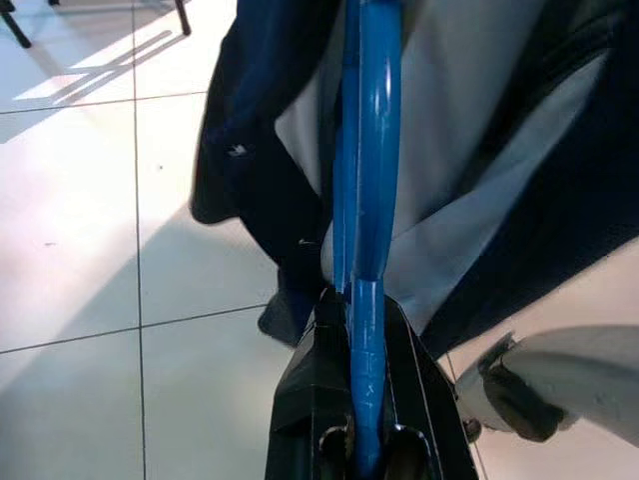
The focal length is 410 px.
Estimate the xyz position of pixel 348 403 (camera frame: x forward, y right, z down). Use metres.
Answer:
(0.065, 0.004, 0.026)

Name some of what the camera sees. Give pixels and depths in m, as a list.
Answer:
- blue bar (364, 230): 0.065 m

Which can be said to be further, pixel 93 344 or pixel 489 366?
pixel 93 344

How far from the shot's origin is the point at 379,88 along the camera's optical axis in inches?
2.44

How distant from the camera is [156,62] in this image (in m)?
0.93

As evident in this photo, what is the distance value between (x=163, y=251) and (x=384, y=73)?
790 millimetres

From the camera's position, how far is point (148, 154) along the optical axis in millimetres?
852

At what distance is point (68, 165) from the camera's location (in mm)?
833

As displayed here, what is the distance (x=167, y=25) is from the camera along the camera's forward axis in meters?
0.97

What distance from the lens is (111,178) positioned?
82.9 centimetres

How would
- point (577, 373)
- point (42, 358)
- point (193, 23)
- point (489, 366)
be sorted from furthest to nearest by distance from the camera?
point (193, 23) → point (42, 358) → point (489, 366) → point (577, 373)

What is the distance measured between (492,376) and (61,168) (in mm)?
876

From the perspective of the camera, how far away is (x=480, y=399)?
49.6cm

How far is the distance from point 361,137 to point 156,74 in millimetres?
1004

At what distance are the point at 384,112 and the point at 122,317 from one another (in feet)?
2.57

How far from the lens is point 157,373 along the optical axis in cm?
70.0

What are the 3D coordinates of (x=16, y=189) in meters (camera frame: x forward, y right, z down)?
(0.809, -0.617, -0.102)

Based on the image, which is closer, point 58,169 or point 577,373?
point 577,373
